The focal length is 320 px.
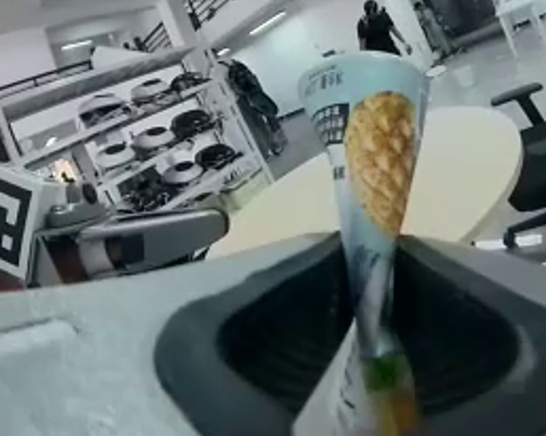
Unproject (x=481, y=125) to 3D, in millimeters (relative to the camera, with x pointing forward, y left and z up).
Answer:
(728, -562, 217)

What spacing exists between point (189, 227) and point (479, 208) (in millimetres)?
475

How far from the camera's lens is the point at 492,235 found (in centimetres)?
133.7

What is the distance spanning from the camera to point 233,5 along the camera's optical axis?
13.712 feet

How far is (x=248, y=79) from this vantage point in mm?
3918

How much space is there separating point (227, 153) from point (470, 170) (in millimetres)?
2805

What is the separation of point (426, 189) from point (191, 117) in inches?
103.79

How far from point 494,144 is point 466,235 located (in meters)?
0.313

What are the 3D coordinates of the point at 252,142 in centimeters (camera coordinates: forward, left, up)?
(324.8, 21.8, 72.9)

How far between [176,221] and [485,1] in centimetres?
531.6

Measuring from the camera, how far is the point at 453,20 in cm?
363.8

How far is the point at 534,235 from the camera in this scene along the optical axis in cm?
115.7

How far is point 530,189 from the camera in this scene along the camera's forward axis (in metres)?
0.797

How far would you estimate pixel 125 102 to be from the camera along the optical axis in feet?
8.138

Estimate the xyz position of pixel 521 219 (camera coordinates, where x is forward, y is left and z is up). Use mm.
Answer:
(1276, -1140, -98)

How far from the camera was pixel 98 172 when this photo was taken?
2.547 metres

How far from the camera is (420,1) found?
370.0cm
